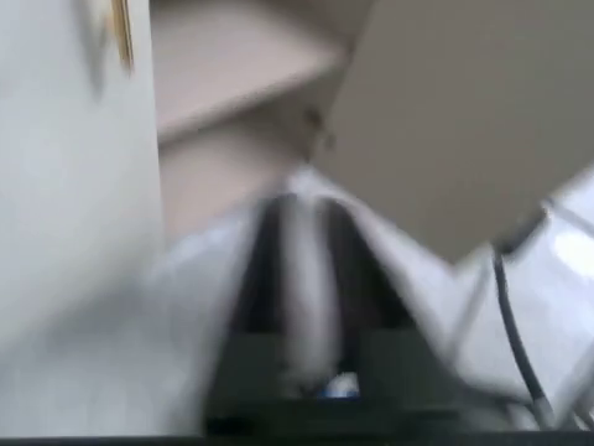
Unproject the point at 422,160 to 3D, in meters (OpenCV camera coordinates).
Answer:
(0.226, -0.112, 0.744)

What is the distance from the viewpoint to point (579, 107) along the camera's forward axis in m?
0.540

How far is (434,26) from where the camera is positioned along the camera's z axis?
60.7 centimetres

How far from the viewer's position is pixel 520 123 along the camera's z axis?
1.959 feet

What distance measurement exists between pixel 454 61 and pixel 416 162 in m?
0.192

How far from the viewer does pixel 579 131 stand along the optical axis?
1.821 feet

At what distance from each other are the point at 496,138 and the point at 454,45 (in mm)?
152

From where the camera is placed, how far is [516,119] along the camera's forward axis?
1.965ft

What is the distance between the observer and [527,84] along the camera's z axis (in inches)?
22.27

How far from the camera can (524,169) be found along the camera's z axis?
63.0cm

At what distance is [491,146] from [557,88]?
12.1 centimetres

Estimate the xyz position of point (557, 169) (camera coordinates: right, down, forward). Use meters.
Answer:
(0.373, -0.077, 0.598)

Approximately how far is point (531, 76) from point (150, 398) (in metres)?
0.745

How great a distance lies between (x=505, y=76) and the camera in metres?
0.578

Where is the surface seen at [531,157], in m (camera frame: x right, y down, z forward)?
(0.345, -0.096, 0.613)

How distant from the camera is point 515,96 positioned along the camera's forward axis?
0.584m
